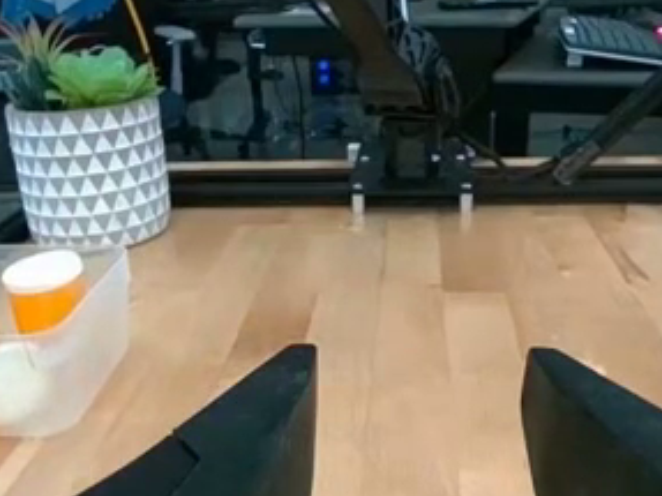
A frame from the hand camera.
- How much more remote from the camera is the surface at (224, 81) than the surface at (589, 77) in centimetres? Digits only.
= 219.0
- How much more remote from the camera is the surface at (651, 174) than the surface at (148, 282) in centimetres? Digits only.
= 17.7
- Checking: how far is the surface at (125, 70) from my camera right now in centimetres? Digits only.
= 65.5
